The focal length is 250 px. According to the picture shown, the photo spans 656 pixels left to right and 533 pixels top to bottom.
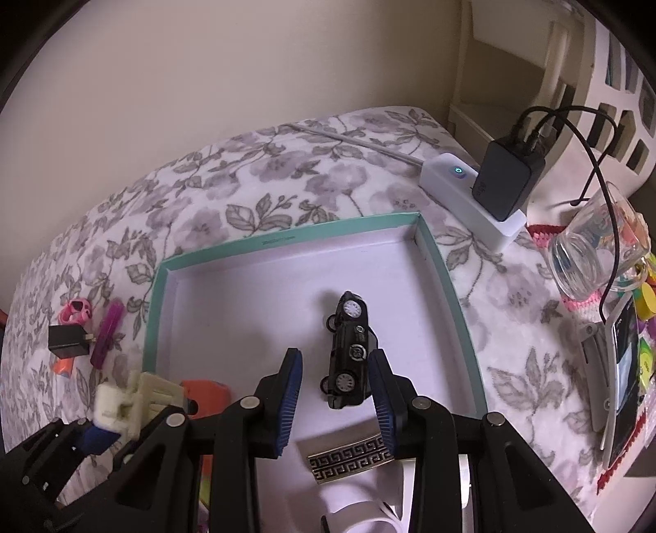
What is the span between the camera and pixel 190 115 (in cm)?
28.7

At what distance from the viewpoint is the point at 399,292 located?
18.6 centimetres

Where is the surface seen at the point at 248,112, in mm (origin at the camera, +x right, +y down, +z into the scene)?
(-133, -280, 315)

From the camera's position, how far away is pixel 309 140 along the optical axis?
0.298 meters

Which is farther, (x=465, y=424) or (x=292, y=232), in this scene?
(x=292, y=232)

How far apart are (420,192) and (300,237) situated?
13.7 cm

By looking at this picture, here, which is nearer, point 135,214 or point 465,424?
point 465,424

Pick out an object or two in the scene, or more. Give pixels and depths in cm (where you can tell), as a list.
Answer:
- glass [591, 258]
- phone [623, 369]
- cream plastic clip [123, 400]
- patterned buckle [349, 455]: 12.4 cm
- black toy car [349, 353]: 13.5 cm
- teal-rimmed box [287, 238]: 19.2 cm

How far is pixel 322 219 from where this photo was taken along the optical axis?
0.750ft

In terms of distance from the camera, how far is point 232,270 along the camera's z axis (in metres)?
0.208

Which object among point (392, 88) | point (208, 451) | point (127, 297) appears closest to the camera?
point (208, 451)

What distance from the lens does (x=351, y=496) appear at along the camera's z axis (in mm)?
123

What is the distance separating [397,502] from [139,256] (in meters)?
0.345

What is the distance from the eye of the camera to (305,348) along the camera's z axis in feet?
0.567

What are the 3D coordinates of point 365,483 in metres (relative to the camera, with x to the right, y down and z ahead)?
(0.021, 0.125, 0.127)

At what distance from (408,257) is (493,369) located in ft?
0.369

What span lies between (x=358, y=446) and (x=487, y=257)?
186 millimetres

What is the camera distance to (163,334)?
17.6 centimetres
